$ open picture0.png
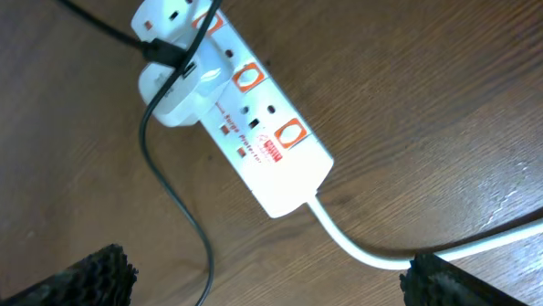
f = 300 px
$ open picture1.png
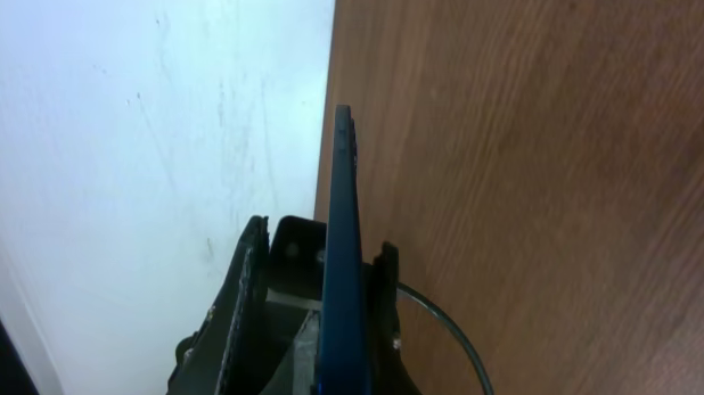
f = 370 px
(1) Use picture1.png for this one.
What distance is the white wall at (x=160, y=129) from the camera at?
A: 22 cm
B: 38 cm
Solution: B
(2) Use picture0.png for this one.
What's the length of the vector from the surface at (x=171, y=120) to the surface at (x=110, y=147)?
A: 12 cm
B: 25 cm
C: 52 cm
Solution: A
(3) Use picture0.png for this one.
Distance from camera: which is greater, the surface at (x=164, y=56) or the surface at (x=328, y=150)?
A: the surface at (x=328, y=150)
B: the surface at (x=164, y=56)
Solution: A
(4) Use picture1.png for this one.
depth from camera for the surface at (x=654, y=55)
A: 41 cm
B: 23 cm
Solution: B
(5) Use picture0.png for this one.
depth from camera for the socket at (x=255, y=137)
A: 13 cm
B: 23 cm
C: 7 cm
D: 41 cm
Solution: B
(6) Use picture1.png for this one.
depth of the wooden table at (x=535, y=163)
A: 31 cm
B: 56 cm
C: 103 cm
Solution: A
